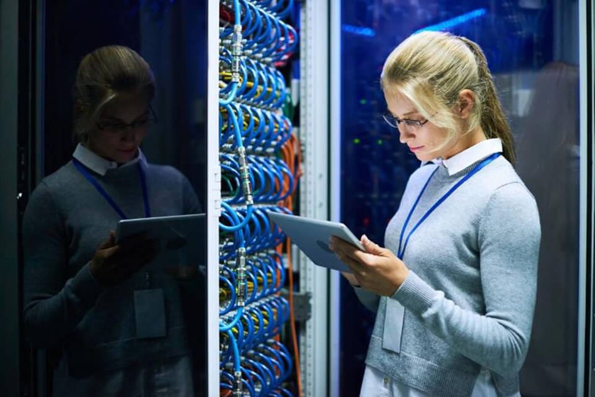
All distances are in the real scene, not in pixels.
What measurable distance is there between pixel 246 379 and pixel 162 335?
27.8 inches

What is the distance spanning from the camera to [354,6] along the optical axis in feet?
7.77

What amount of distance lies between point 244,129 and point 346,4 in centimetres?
86

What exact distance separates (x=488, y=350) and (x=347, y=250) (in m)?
0.38

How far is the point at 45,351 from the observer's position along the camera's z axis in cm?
118

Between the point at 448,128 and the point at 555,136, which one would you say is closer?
the point at 448,128

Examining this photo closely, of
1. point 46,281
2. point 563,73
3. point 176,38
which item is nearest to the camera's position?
point 46,281

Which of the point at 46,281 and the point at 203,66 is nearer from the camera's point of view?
the point at 46,281

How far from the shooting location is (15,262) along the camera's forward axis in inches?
45.1

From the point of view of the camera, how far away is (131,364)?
132cm

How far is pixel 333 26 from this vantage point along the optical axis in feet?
7.77

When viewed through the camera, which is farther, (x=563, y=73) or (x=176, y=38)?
(x=563, y=73)

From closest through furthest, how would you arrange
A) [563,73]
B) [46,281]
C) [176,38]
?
[46,281]
[176,38]
[563,73]

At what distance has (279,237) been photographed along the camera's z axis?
7.23 feet

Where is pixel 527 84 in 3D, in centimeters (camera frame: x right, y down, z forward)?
(85, -42, 201)

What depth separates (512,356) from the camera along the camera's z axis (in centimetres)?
121

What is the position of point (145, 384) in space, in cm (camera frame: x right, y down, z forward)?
(-38, 47, 137)

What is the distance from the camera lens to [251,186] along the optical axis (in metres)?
1.96

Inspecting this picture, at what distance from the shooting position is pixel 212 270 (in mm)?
1508

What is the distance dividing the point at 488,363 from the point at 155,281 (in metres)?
0.81

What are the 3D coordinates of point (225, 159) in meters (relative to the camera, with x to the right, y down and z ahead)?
(-0.24, -0.13, 1.83)

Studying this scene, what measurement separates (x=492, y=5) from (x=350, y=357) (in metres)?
1.57

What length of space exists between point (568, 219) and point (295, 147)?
3.57 ft
